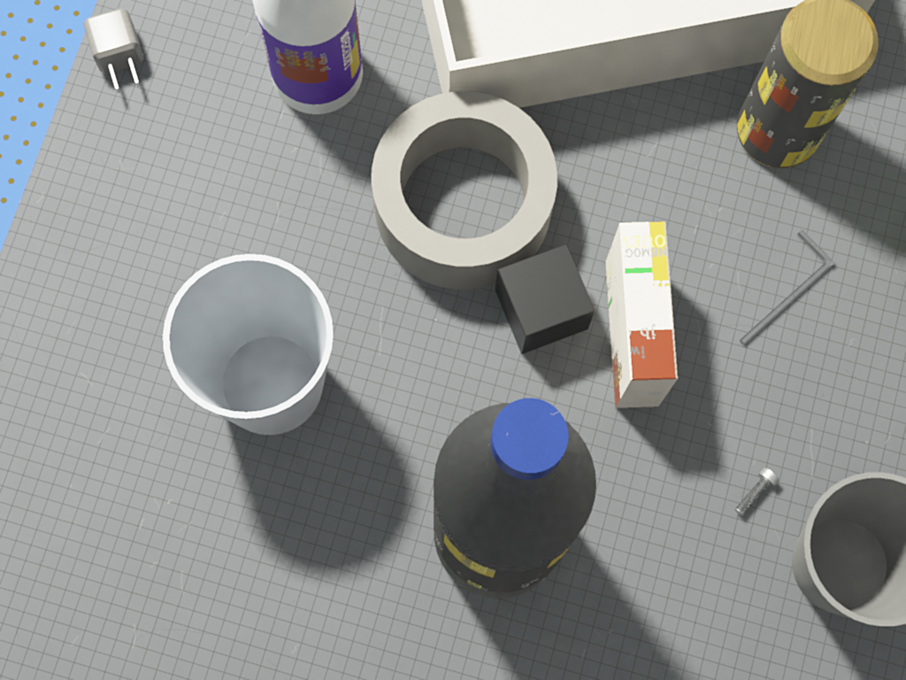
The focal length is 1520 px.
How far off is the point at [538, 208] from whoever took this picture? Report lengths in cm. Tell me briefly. The camera is 89 cm from the point at [538, 208].
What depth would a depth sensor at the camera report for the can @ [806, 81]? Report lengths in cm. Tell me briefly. Close to 83 cm.
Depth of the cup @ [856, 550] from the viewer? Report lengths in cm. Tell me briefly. About 88 cm.
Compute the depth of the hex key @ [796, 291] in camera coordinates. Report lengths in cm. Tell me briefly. 92 cm or so.
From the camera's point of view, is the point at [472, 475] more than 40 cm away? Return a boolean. true
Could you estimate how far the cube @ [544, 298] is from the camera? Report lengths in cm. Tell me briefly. I'd estimate 88 cm.
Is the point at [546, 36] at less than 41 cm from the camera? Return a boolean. false
